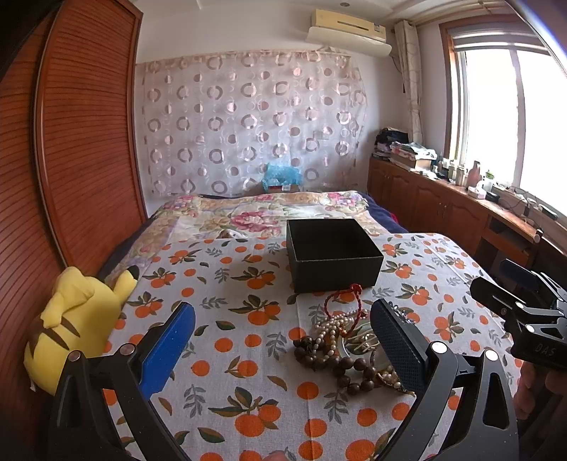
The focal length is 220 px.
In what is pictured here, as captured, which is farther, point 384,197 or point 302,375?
point 384,197

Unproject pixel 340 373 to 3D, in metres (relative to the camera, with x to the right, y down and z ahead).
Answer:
(0.058, 0.134, 0.187)

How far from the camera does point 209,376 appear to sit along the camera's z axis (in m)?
0.19

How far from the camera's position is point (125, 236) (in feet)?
3.12

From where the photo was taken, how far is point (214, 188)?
2.08 metres

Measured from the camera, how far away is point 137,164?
103.4 cm

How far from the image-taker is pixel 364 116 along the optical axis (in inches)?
74.67

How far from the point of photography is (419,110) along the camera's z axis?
62.07 inches

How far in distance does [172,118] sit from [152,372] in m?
2.26

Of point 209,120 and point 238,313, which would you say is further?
point 209,120

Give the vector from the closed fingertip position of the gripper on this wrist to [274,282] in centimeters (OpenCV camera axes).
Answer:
(-1.2, 2.7, 19.4)

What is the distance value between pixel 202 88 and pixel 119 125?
1.15 metres

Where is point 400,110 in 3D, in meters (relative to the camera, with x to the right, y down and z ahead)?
(1.323, -1.476, 1.883)

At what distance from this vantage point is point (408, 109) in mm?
1654

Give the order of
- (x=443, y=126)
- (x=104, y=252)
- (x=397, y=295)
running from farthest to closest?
(x=443, y=126)
(x=104, y=252)
(x=397, y=295)

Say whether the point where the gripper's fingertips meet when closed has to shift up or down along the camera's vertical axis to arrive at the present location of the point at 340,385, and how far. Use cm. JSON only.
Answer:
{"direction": "down", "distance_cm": 10.9}

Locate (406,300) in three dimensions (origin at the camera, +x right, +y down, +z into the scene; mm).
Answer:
(184, 89, 282)

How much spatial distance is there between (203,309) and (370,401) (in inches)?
9.22

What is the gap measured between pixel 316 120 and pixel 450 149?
1.32m

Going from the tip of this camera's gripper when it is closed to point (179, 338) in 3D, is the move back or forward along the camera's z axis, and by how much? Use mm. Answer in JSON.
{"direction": "back", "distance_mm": 43}

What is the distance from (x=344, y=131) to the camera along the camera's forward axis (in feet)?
6.41

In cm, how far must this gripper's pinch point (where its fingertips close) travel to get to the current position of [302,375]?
12.3

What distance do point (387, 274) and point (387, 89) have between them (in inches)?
96.01

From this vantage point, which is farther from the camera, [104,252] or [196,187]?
[196,187]

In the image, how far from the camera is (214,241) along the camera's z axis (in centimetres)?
42.7

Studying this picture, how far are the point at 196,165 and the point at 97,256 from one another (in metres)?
1.49

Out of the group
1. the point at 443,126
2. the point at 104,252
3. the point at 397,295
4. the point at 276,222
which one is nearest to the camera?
the point at 397,295
